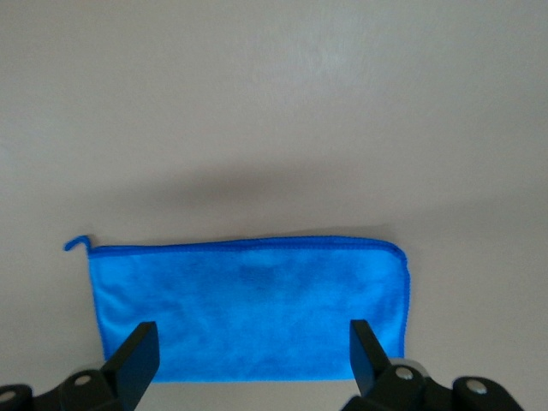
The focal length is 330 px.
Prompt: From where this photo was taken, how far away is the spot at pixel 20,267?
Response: About 312 mm from the camera.

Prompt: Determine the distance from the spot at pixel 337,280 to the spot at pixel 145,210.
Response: Approximately 187 mm.

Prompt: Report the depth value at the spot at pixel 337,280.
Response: 307 mm from the camera.

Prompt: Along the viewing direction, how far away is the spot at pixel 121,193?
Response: 292 mm, roughly.

